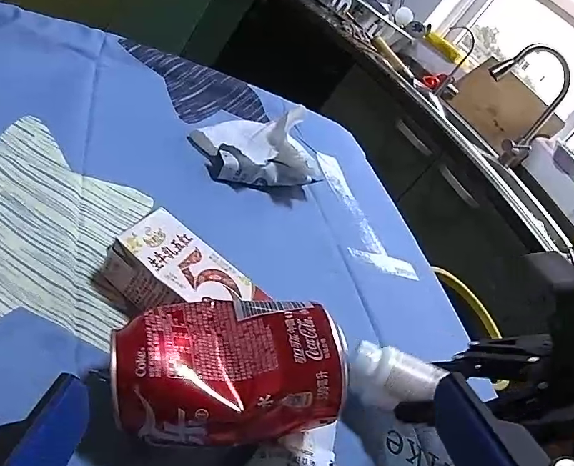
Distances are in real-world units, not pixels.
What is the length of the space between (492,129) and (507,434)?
1.543 meters

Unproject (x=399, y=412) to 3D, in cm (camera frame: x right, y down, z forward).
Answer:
(7.8, 12.2, 27.7)

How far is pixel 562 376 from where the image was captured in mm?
228

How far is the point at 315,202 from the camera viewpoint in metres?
0.501

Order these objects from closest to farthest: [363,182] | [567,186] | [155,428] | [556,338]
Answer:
[155,428] → [556,338] → [363,182] → [567,186]

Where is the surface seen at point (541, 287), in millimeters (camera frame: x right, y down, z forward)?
(169, 34, 255)

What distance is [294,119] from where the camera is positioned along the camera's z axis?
1.502ft

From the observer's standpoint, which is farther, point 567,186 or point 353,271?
point 567,186

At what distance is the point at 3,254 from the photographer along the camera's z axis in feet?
0.747

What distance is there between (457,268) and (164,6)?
153.4cm

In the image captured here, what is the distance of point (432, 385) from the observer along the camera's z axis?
11.04 inches

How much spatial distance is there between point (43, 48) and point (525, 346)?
1.779 feet

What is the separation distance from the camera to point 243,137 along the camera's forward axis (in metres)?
0.460

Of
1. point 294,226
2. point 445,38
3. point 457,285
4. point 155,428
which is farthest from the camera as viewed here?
point 445,38

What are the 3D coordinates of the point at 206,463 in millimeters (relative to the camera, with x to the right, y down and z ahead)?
(-43, 126, 215)

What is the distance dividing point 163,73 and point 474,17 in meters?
1.675

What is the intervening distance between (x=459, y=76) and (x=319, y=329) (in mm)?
1624

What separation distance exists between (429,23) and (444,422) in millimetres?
1837

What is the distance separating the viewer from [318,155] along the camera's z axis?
598 millimetres

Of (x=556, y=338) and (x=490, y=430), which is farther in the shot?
(x=556, y=338)

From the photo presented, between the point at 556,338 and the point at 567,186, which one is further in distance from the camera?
the point at 567,186

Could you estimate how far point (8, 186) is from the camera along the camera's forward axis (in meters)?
0.262

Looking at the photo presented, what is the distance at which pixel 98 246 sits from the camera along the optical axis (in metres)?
0.278
